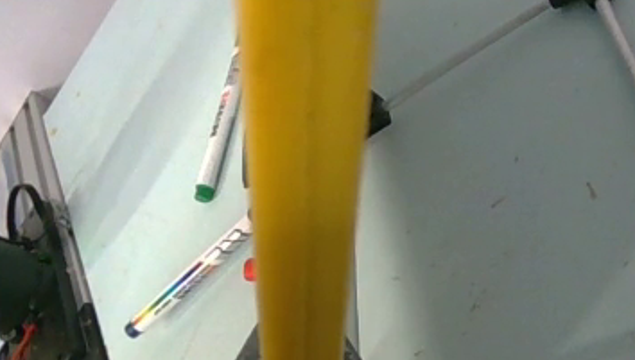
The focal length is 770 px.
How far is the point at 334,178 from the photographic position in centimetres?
6.1

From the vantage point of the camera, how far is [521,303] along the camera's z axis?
0.853 feet

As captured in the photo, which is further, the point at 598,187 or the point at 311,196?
the point at 598,187

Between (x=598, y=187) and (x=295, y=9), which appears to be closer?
(x=295, y=9)

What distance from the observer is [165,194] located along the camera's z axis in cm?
48.5

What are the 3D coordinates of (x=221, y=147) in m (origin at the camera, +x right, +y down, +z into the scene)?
(-0.056, -0.018, 0.449)

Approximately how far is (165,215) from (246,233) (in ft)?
0.319

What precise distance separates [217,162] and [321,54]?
395 mm

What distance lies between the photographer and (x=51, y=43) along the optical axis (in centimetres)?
78.7

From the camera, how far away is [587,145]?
26.8cm

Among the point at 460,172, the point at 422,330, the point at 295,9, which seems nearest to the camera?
the point at 295,9

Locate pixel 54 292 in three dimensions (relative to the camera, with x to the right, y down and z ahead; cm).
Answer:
(-18.3, 7.9, 52.9)

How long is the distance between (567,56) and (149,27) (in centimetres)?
41.0

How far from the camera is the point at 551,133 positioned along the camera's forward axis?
11.07 inches

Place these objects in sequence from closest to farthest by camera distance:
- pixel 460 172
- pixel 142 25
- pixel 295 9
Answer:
pixel 295 9
pixel 460 172
pixel 142 25

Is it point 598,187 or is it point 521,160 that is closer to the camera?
point 598,187

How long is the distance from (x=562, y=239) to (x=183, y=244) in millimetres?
245

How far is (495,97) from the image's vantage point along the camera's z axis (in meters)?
0.310

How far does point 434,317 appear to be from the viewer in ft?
0.932

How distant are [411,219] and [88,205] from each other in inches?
12.98

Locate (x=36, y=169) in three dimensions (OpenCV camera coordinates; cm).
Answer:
(-24.9, -0.9, 68.2)

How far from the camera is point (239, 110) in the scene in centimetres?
46.2

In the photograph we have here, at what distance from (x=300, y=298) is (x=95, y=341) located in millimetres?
438
